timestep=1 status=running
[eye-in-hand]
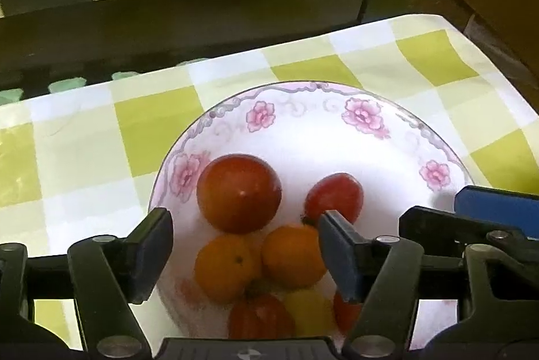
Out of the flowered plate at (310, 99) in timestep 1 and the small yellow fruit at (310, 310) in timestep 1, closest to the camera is the small yellow fruit.
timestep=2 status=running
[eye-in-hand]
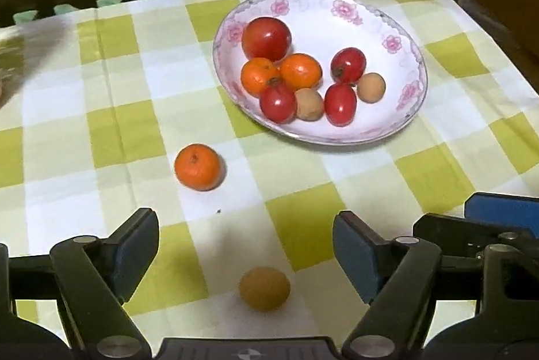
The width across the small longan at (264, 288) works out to 1.2 inches.
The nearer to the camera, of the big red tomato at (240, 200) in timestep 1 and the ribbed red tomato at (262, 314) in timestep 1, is the ribbed red tomato.
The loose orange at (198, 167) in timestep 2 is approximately 1.4 inches in width.
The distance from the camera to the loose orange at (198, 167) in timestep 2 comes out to 11.2 inches.
